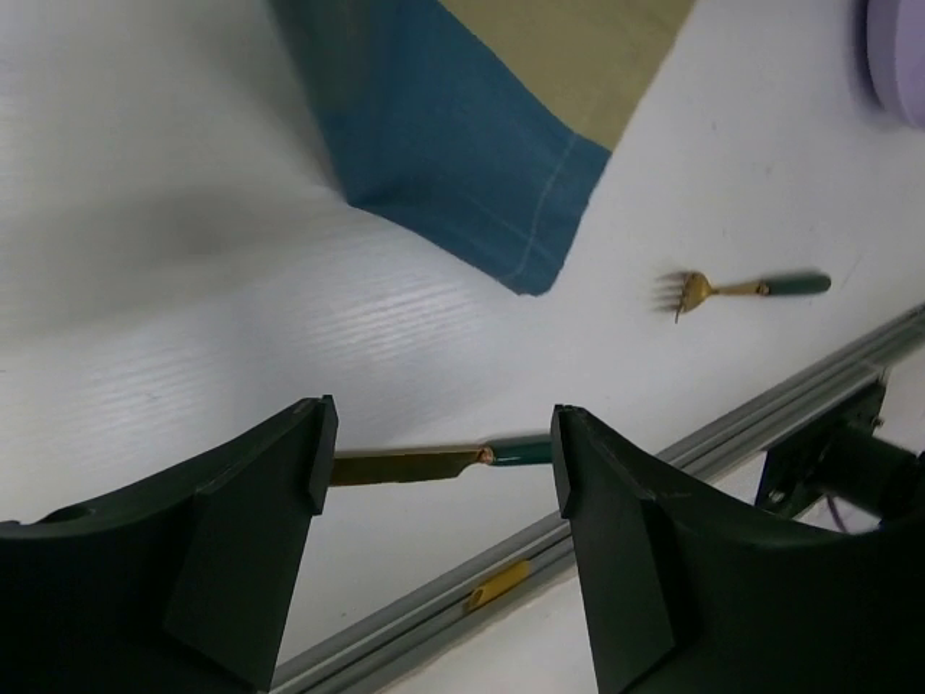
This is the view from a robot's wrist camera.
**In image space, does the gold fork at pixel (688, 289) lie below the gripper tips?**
No

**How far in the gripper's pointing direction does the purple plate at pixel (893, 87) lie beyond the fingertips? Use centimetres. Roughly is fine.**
25 centimetres

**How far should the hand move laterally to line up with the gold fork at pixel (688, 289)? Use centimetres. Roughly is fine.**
Right by 13 centimetres

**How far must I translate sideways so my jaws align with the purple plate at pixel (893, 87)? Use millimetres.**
Right by 256 millimetres

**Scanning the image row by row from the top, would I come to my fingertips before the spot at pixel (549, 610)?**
Yes

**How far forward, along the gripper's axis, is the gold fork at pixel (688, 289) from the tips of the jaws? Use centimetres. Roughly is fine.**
15 centimetres

